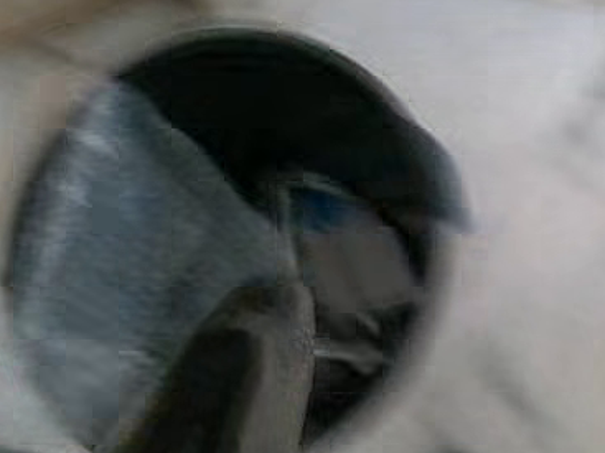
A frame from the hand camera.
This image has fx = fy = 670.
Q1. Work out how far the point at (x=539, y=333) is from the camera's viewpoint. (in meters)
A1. 0.611

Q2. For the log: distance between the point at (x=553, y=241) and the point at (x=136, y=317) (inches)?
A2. 15.3

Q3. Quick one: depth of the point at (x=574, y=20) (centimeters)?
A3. 66.2

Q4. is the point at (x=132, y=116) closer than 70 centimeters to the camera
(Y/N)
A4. Y.

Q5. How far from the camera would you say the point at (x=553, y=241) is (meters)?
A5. 0.626

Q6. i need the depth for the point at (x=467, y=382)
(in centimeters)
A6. 61.6

